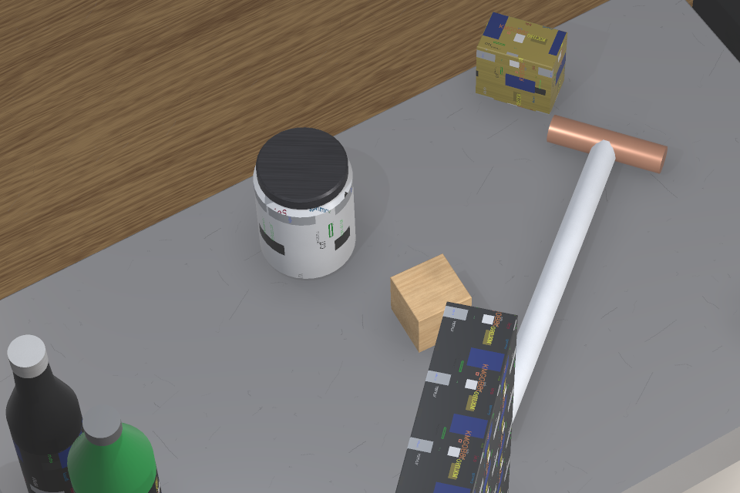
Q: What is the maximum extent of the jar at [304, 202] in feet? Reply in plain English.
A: The longest visible dimension of the jar at [304, 202] is 0.5 feet.
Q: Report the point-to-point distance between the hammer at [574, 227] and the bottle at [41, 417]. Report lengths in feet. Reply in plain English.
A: The real-world distance between the hammer at [574, 227] and the bottle at [41, 417] is approximately 1.8 feet.
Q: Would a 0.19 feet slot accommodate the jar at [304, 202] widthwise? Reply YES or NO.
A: NO
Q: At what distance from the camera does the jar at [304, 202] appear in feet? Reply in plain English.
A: In camera coordinates, the jar at [304, 202] has a depth of 6.9 feet.
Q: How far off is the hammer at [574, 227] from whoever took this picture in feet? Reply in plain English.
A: The depth at the hammer at [574, 227] is 7.3 feet.
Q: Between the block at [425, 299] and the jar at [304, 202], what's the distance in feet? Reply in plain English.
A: Measured point to point, the block at [425, 299] and the jar at [304, 202] are 0.5 feet apart.
